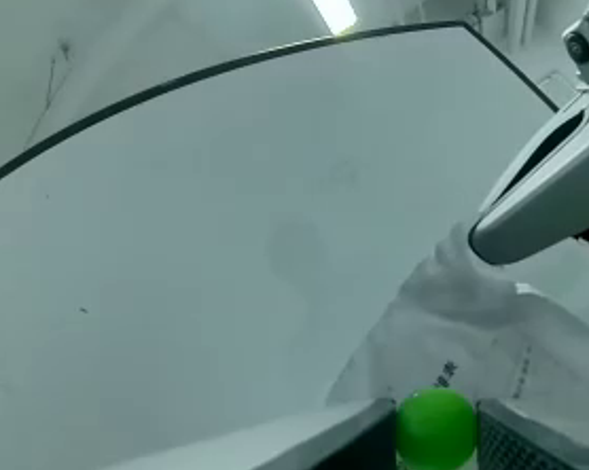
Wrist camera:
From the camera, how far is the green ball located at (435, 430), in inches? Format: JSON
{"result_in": 4.0}
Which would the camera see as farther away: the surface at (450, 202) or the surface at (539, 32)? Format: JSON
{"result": "surface at (539, 32)"}
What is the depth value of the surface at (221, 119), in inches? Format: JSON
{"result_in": 17.0}
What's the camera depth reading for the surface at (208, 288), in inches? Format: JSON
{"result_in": 13.1}
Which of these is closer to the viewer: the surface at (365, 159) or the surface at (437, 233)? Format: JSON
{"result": "surface at (437, 233)"}
